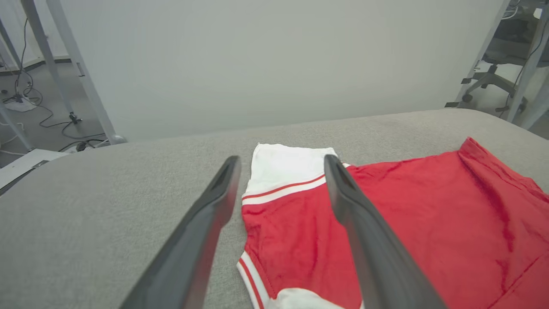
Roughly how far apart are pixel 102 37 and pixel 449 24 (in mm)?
861

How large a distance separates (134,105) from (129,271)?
18.73 inches

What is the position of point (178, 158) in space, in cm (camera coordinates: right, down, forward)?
(-14.5, 1.6, 31.8)

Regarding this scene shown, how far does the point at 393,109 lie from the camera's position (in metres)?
0.676

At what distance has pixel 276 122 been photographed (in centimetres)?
63.4

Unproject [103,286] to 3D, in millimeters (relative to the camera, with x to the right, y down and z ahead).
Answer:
(-147, 120, 172)

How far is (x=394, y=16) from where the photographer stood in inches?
20.03

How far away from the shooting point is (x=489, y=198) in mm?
251

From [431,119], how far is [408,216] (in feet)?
1.123

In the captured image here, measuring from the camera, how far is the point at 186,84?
1.732ft

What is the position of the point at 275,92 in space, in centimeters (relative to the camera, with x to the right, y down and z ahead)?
(0.6, -15.2, 57.9)

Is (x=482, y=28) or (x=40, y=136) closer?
(x=482, y=28)

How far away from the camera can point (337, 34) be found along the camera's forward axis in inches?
20.29

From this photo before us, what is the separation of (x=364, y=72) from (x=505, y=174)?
0.409m

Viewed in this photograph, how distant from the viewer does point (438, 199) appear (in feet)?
0.827

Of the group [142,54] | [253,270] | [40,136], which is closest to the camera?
[253,270]

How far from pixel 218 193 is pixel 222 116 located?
1.761 ft

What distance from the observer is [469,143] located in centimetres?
32.3

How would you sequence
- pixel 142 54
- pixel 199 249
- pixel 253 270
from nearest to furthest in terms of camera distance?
pixel 199 249, pixel 253 270, pixel 142 54

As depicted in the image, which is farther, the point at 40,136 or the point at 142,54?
the point at 40,136

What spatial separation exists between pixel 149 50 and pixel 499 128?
82.1 cm

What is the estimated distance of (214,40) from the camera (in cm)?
48.1

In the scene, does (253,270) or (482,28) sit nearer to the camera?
(253,270)
